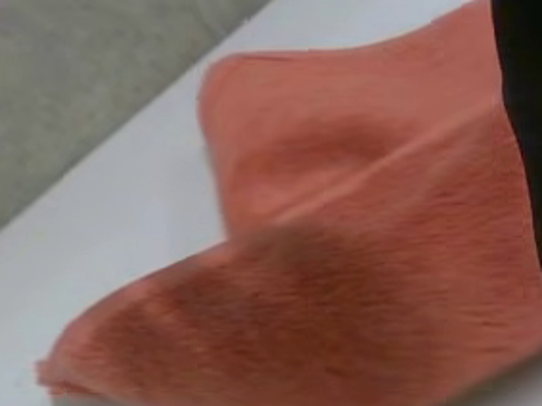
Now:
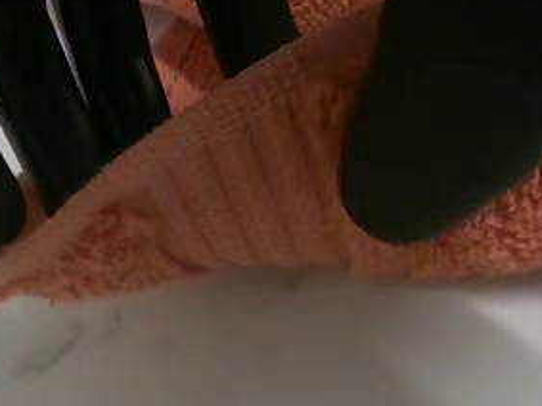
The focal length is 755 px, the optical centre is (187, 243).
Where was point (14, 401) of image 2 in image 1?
out of view
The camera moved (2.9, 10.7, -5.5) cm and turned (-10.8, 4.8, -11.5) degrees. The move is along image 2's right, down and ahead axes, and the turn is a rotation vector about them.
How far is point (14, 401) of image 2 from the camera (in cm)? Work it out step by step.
Match in image 1: out of view, so can't triangulate
Depth ≈ 20.1 cm
